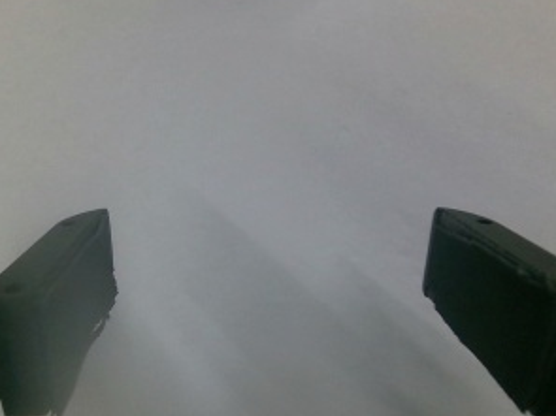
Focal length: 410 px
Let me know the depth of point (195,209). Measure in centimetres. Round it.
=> Around 14 centimetres.
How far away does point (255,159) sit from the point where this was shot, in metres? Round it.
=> It's 0.15 metres away.
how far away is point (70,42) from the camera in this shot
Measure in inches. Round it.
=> 7 inches from the camera.
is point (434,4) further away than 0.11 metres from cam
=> yes
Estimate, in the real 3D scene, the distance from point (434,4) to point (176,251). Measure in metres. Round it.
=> Estimated: 0.16 metres.
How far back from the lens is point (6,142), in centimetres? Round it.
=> Maybe 16 centimetres.
